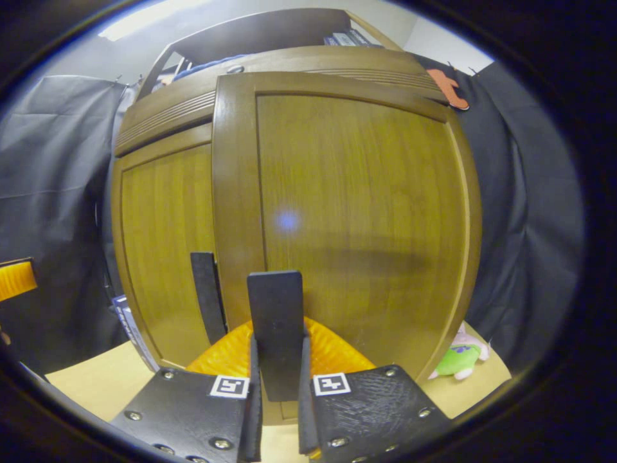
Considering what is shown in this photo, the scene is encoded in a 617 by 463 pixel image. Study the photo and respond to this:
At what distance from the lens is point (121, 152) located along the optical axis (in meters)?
0.240

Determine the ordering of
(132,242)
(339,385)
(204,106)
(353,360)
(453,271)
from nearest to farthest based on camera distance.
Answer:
1. (339,385)
2. (353,360)
3. (453,271)
4. (204,106)
5. (132,242)

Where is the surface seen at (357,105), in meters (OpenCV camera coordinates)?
(0.051, -0.134, 0.158)

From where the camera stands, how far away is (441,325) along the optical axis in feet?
0.588

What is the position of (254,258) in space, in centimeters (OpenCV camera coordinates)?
(-4.1, 2.3, 15.2)

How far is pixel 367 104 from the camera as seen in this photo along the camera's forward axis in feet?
0.521

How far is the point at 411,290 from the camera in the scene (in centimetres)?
17.2

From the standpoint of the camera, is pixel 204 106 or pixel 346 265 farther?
pixel 204 106

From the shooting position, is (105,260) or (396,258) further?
(105,260)

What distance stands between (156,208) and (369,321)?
0.321 meters

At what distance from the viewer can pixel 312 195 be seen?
15.7 centimetres

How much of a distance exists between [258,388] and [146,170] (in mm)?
351

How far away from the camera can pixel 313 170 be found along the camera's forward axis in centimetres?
15.6

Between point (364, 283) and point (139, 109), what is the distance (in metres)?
0.502

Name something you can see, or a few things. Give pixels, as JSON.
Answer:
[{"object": "green toy", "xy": [460, 359]}]

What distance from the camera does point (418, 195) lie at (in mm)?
168

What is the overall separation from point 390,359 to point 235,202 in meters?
0.242

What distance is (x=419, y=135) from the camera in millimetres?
166
